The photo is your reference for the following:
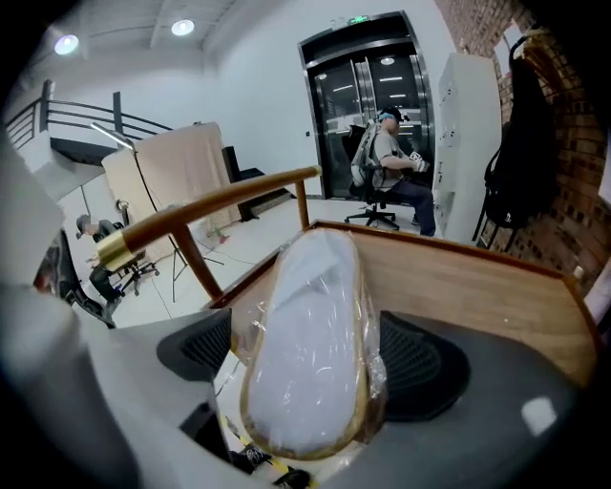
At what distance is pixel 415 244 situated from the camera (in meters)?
0.225

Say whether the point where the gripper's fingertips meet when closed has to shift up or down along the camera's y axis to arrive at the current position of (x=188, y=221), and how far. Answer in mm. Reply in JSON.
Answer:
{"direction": "up", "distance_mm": 76}

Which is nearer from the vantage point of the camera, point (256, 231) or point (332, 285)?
point (332, 285)

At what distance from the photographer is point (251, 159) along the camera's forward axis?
336.7 cm

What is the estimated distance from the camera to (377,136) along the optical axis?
1.016m

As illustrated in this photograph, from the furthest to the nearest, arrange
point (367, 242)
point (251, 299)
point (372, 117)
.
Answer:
point (372, 117) → point (367, 242) → point (251, 299)

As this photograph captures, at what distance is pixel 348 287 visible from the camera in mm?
144

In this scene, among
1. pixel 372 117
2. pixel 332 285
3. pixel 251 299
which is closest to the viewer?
pixel 332 285

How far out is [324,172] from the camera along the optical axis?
270.6 cm

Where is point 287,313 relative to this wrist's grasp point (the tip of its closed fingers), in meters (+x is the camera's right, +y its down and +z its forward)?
(-0.007, 0.015, 0.022)

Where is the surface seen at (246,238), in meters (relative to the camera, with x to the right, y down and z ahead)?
(-0.805, -0.058, 2.004)

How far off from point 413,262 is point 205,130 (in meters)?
2.942

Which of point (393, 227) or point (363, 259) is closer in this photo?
point (363, 259)

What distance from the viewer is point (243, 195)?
0.611ft

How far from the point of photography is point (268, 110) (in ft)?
7.937

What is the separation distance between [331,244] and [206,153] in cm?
271.3

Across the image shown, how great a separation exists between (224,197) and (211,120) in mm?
5065

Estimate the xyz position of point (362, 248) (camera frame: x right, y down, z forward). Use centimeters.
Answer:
(10.4, 1.1, 24.0)

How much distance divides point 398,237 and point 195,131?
2871 mm

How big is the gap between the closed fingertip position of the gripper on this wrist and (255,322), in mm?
81

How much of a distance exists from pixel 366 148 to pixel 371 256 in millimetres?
1339

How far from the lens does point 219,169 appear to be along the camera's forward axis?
209.8 centimetres

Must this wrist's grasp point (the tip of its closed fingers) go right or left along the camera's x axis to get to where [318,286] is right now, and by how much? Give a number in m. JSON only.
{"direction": "right", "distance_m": 0.024}

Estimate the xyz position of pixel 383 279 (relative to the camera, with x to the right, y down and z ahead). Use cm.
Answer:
(11.1, 5.1, 18.0)

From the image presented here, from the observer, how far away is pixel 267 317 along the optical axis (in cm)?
13.1

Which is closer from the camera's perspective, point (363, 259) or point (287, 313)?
point (287, 313)

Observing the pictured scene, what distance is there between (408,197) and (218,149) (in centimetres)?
277.2
